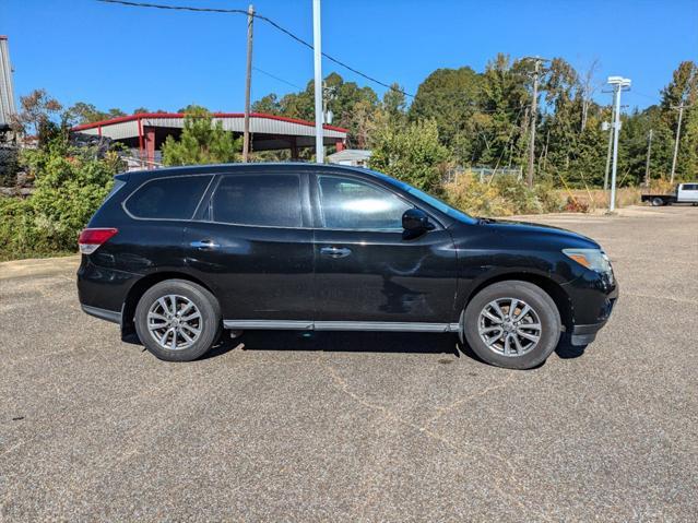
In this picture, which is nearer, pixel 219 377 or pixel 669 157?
pixel 219 377

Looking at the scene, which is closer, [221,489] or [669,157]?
[221,489]

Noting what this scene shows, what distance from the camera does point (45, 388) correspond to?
154 inches

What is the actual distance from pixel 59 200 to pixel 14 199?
136cm

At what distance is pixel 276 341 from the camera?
4980mm

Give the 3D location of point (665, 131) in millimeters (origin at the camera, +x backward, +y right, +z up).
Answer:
(-57344, 36825, 15111)

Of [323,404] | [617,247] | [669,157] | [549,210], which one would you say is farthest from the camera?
[669,157]

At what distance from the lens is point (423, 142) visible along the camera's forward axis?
60.8 ft

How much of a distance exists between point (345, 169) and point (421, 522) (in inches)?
115

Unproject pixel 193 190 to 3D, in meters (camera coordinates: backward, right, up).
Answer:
(-4.51, -1.42, 0.65)

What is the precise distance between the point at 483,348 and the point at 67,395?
333 centimetres

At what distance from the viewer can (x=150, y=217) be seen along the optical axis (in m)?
4.46

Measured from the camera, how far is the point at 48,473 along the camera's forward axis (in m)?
2.74

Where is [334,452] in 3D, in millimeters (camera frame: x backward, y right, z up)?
(-2939, -85, -1139)

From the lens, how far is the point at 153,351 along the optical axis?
4.43 m

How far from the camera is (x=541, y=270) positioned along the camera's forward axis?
408 cm

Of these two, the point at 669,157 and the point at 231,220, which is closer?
the point at 231,220

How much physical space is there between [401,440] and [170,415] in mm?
1599

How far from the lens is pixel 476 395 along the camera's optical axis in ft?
12.1

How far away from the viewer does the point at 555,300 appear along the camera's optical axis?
428 centimetres

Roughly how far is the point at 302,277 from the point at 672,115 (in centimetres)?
7234

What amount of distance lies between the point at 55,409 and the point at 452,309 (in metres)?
3.12

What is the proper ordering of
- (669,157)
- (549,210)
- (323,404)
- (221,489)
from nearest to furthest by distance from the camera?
1. (221,489)
2. (323,404)
3. (549,210)
4. (669,157)
